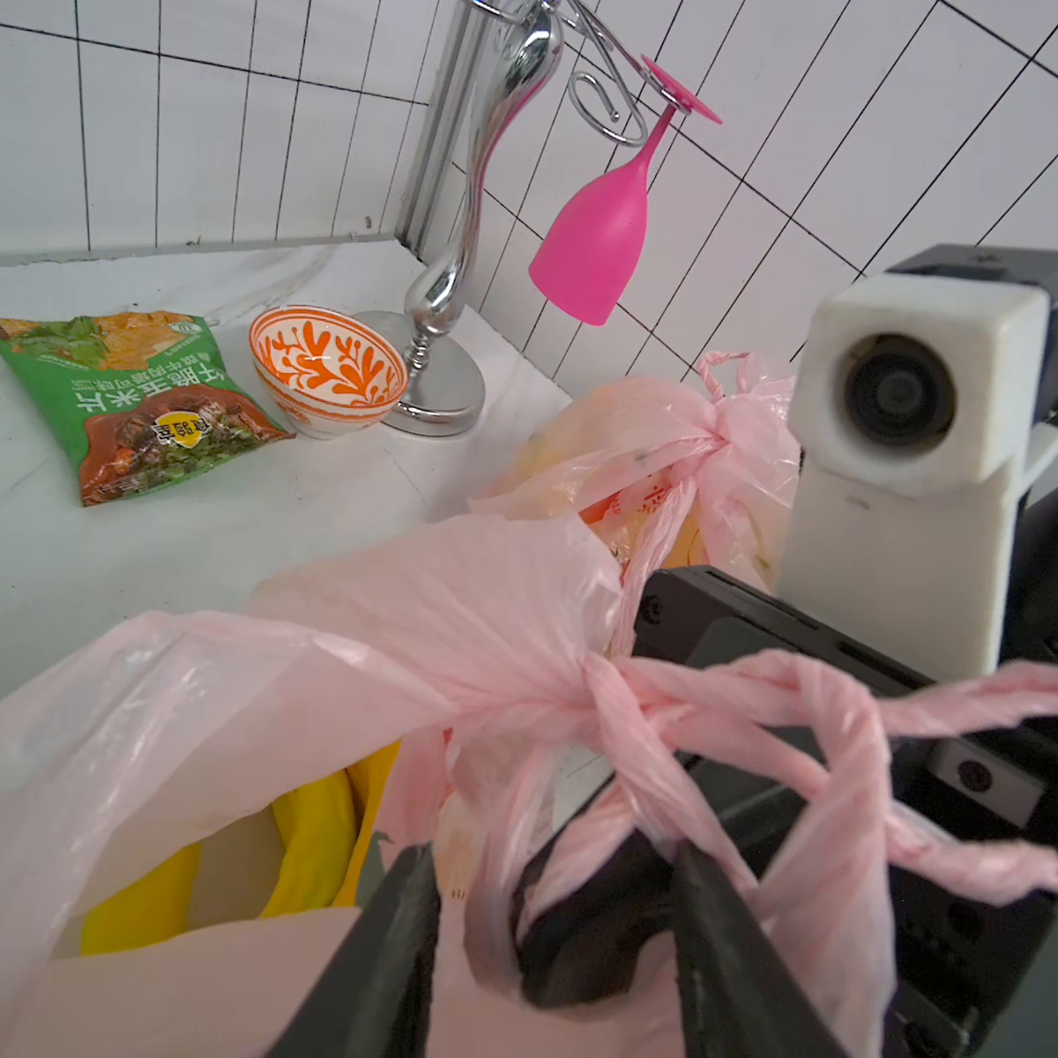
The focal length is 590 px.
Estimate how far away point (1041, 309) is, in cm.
9.0
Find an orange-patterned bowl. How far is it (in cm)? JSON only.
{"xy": [337, 376], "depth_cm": 49.7}
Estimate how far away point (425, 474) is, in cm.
50.5
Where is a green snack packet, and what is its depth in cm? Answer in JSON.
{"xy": [143, 406], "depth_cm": 37.7}
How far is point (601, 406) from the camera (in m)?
0.421
